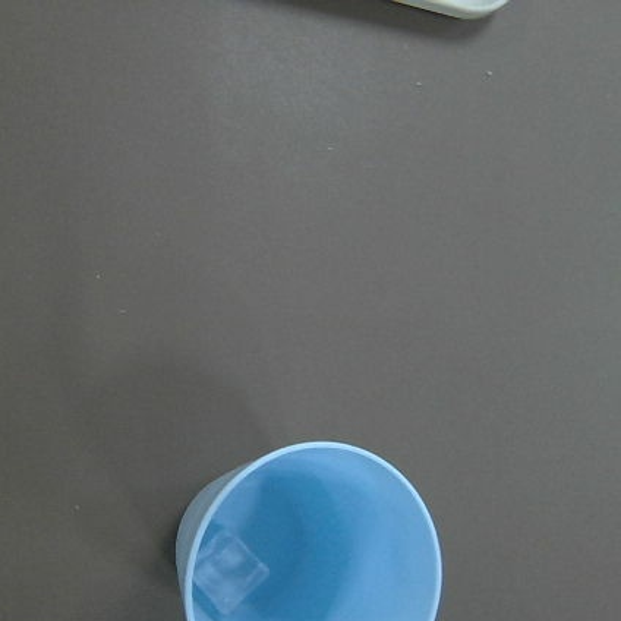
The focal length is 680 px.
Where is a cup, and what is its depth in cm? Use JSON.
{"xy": [308, 549], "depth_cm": 26.1}
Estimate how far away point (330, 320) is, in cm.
29.4
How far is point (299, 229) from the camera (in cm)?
29.5
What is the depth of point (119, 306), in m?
0.27
